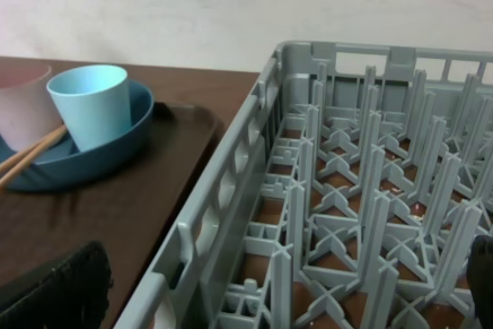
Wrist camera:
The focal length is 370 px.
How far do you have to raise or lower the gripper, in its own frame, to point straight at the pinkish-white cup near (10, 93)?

down by 1.6 in

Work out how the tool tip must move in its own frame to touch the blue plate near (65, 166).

left by 7.8 in, down by 3.6 in, forward by 8.6 in

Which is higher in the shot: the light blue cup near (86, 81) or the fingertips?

the light blue cup near (86, 81)

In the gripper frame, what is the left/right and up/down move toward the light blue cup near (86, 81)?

left by 8.4 in, down by 1.6 in

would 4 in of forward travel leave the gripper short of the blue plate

yes

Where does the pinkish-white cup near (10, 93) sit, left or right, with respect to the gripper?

left

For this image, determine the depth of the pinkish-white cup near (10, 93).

around 14.2 in

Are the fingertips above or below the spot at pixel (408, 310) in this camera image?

above

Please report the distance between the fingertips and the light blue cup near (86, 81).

around 15.1 in

